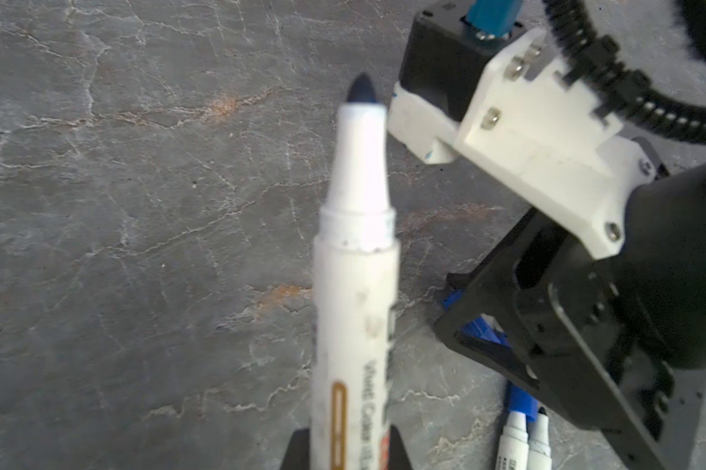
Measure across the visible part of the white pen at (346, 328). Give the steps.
Physical span ≈ 1.2 cm
Edges: (317, 328), (393, 329)
Apparent span = √((393 − 317)² + (329 − 328)²) = 76 px
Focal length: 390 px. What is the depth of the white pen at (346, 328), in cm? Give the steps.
Distance from the camera = focal length × physical span / apparent span = 390 × 1.2 / 76 = 6.2 cm
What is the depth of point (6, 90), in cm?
17.4
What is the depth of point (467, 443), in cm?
19.9
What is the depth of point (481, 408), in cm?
20.8
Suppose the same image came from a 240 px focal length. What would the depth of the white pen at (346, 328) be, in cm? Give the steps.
Distance from the camera = focal length × physical span / apparent span = 240 × 1.2 / 76 = 3.8 cm
